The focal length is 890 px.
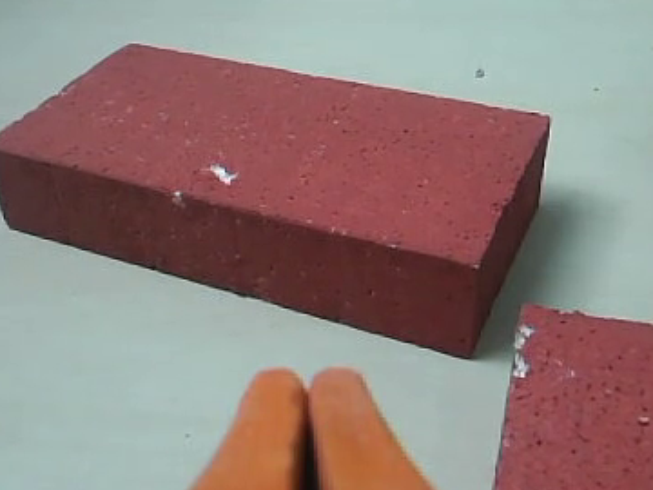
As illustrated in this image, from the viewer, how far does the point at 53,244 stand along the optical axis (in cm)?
43.0

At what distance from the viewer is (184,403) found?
34.8 centimetres

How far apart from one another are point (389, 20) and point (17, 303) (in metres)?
0.348

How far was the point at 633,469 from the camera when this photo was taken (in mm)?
258

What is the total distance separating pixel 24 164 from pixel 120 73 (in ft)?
0.287

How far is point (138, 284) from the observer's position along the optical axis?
0.406m

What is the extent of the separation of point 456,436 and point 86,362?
15.1 centimetres

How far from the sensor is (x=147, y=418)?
1.124 ft

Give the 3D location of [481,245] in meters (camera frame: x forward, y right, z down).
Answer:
(0.341, 0.059, 0.000)

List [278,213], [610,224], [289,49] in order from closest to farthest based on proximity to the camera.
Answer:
[278,213], [610,224], [289,49]

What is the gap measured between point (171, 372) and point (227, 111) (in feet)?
0.451

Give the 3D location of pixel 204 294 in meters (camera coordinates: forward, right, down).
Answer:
(0.398, -0.055, 0.022)

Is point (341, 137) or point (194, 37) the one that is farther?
point (194, 37)

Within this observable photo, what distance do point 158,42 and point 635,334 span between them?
0.417m

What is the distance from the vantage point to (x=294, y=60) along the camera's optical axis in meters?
0.583

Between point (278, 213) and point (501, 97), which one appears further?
point (501, 97)

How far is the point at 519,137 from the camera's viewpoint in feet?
1.324

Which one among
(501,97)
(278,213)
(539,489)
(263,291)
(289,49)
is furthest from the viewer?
(289,49)

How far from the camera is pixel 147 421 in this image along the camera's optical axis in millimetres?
341

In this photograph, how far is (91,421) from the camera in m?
0.341

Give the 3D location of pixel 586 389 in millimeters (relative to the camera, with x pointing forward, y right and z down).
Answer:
(282, 80, 44)

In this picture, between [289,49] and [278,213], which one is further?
[289,49]

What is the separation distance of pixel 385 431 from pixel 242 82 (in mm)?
375
